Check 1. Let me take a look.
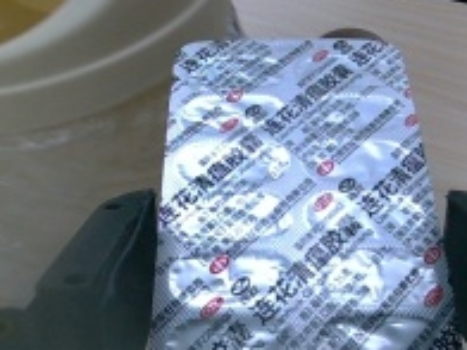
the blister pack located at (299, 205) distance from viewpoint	91 millimeters
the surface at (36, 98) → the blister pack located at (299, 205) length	89 millimeters
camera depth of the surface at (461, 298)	83 millimeters
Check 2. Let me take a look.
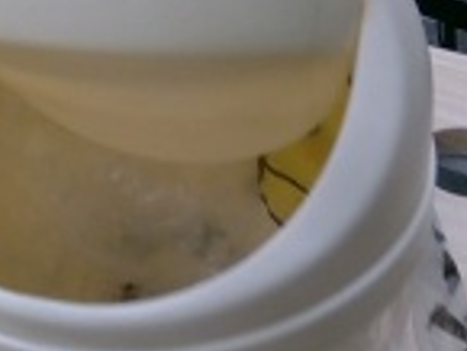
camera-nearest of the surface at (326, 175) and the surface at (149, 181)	the surface at (326, 175)
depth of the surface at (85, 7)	124 millimeters
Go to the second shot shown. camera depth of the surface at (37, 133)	219 millimeters
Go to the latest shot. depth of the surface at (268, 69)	134 millimeters
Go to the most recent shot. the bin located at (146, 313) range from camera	121 millimeters
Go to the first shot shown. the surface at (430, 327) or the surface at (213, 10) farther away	the surface at (213, 10)
